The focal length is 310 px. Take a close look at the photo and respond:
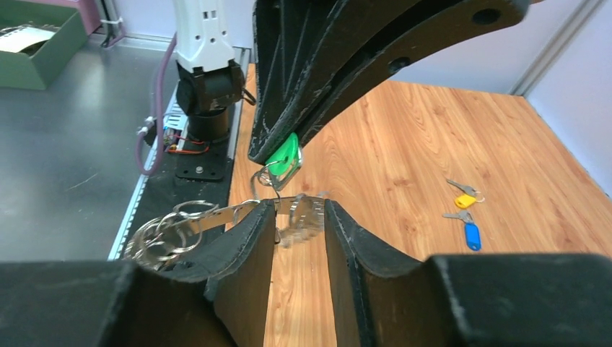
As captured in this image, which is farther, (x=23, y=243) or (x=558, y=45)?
(x=558, y=45)

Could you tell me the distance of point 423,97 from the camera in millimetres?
722

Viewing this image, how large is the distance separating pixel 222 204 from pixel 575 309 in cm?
43.9

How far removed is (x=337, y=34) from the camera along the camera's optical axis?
0.10 meters

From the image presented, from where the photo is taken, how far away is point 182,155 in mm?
484

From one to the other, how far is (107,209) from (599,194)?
852 mm

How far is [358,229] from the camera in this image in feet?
0.34

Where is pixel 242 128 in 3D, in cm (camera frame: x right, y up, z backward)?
(-10.9, 7.8, -55.8)

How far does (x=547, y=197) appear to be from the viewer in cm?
56.3

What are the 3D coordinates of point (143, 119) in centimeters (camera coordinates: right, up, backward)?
(-27.2, 8.9, -52.8)

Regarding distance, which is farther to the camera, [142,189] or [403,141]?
[403,141]

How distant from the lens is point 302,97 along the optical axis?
123 millimetres

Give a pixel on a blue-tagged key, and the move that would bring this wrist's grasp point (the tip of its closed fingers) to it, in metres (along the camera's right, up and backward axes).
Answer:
[470,234], offset (0.265, -0.079, -0.326)

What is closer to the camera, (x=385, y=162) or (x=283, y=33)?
(x=283, y=33)

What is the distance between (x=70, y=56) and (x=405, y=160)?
672 mm

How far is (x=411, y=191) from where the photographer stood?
0.52 meters

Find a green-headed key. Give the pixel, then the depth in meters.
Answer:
(283, 154), 0.141 meters

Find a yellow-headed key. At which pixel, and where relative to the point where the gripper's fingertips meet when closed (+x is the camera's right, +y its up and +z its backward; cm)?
(465, 200), offset (28.1, -3.1, -37.2)

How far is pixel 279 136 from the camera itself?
0.455 feet

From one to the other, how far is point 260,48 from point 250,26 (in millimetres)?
620
